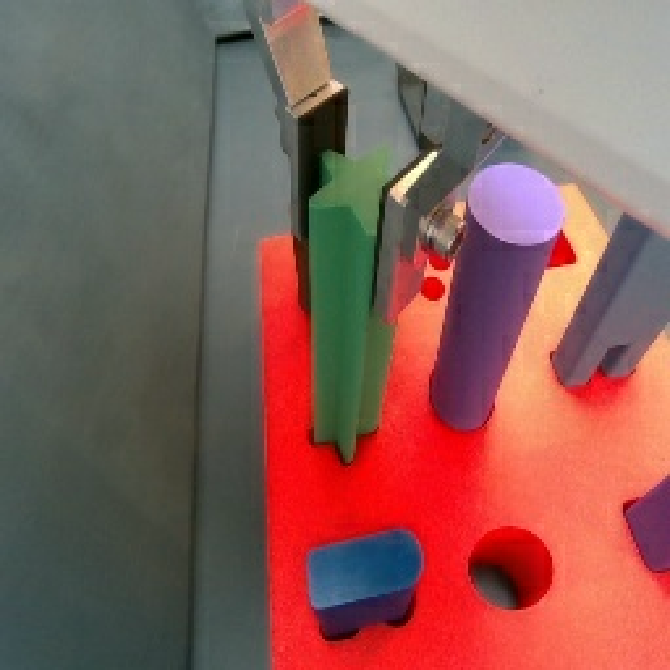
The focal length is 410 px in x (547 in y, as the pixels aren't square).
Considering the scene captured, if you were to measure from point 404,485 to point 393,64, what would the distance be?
0.418m

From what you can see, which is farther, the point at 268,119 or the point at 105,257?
the point at 268,119

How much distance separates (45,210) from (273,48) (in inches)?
8.17

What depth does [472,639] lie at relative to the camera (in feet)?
0.500

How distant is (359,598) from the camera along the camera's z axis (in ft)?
0.451

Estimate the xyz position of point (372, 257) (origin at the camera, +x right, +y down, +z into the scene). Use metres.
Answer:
(0.014, -0.018, 0.125)

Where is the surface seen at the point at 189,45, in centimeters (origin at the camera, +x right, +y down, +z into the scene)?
(-15.6, -24.9, 46.2)

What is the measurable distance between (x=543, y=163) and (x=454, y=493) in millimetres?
308

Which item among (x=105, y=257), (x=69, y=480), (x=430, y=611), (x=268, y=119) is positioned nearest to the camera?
(x=430, y=611)

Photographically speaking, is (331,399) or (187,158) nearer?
(331,399)

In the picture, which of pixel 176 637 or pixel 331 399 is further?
pixel 176 637

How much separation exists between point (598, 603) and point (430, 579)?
63 mm

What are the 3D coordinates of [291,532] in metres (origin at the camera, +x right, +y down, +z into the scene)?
(-0.015, 0.063, 0.176)

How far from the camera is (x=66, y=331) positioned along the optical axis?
23.4cm

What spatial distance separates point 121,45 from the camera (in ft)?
1.217

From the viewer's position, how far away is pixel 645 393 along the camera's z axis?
194 mm

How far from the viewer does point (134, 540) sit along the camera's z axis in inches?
8.57

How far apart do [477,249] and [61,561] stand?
208 millimetres

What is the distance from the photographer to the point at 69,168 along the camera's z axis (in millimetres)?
279

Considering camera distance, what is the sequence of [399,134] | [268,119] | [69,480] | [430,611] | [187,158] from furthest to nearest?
[268,119], [399,134], [187,158], [69,480], [430,611]

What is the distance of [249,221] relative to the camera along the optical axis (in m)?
0.372

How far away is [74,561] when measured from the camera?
19.4cm

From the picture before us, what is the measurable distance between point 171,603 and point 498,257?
20.8 cm
